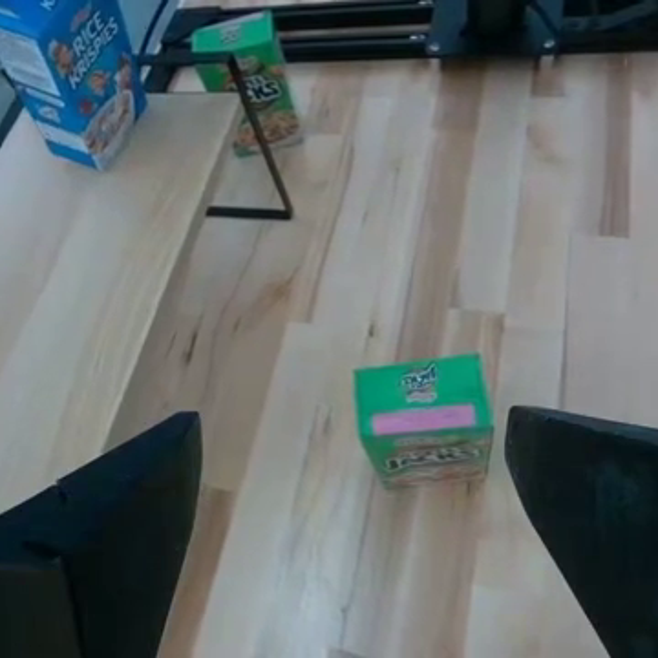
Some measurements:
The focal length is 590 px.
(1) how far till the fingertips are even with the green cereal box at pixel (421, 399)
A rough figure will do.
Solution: 0.20 meters
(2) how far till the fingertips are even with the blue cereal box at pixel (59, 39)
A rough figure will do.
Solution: 0.28 meters
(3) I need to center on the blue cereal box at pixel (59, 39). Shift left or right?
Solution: Left
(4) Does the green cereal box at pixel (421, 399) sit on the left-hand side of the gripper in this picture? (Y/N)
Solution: N
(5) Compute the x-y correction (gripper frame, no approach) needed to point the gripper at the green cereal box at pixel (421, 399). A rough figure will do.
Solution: Right by 0.06 meters / down by 0.09 meters
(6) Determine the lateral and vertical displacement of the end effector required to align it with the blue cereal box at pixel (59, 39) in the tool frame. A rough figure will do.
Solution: Left by 0.15 meters / up by 0.10 meters
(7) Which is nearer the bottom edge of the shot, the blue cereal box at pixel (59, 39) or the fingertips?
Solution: The fingertips
